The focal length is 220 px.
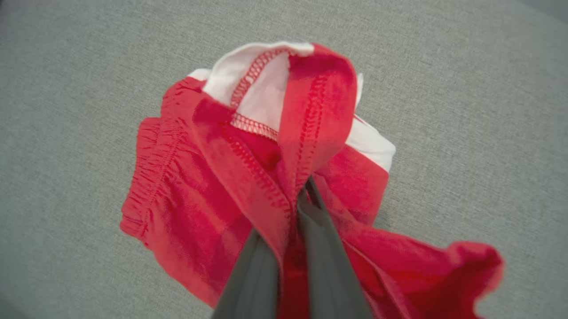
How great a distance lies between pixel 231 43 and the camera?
0.604ft

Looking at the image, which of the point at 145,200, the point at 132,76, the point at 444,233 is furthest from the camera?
the point at 132,76

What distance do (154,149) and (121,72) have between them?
0.098 m

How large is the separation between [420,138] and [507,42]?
0.417ft

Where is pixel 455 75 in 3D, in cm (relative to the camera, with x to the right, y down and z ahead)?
(14.3, -6.9, 17.7)

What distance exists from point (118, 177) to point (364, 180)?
0.199m

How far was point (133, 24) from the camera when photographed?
0.623ft

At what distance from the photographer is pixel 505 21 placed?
0.187 m

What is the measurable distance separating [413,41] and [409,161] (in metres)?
0.103

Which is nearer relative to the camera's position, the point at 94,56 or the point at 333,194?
the point at 333,194

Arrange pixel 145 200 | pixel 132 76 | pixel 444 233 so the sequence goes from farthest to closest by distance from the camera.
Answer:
pixel 132 76, pixel 444 233, pixel 145 200

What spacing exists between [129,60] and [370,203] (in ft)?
0.762

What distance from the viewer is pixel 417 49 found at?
180 mm

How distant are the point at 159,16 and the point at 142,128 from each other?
112mm

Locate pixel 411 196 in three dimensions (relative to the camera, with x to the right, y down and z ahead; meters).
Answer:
(0.098, 0.029, 0.168)

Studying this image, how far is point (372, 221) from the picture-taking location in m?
0.161

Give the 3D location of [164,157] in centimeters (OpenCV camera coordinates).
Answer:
(-7.7, -0.1, 14.1)

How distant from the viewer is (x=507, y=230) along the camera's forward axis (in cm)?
16.4

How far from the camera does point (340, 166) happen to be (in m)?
0.153

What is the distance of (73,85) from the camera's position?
189 mm

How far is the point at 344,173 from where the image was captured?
0.153 meters

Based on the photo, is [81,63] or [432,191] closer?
[432,191]

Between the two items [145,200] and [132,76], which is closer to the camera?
[145,200]
